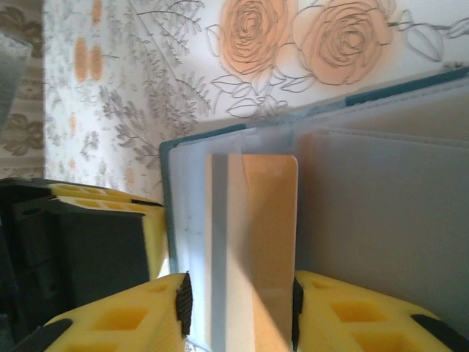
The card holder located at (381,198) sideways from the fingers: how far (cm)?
That's 4.2 centimetres right.

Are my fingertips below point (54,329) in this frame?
No.

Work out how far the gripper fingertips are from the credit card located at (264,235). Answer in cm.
Close to 2.0 centimetres.

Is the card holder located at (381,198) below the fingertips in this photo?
No.

